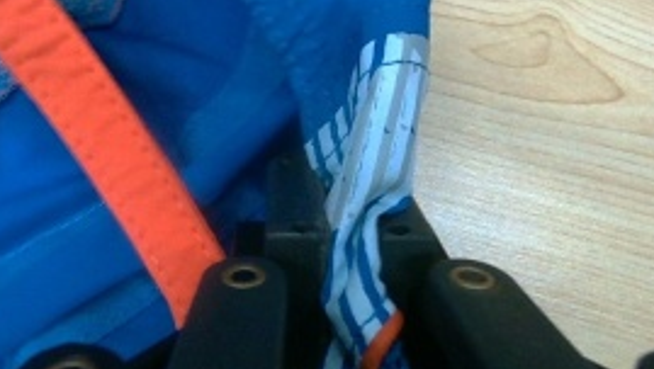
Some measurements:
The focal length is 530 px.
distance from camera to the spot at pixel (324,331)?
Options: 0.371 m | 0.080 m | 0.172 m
0.080 m

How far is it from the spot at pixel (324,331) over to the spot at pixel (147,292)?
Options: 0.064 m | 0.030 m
0.030 m

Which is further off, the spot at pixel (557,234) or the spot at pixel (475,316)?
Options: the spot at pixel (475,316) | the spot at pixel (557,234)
the spot at pixel (557,234)

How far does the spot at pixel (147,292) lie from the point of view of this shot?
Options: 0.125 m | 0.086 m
0.086 m

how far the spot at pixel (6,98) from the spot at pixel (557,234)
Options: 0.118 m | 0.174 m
0.118 m

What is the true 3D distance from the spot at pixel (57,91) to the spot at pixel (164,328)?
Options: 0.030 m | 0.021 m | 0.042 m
0.042 m

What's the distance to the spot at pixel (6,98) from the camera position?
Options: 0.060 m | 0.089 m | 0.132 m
0.089 m

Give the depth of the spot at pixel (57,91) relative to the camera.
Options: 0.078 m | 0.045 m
0.078 m

